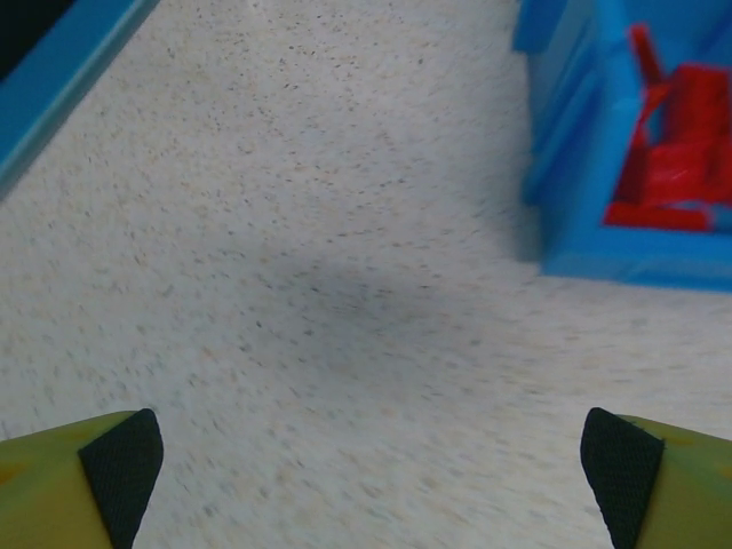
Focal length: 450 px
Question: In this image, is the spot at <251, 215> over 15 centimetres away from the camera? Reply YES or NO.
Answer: YES

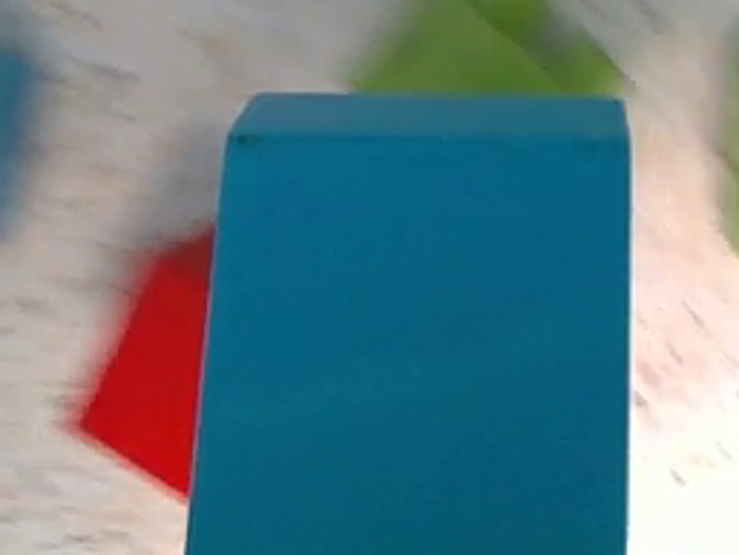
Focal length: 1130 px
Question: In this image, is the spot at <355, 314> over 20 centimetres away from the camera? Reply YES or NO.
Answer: NO

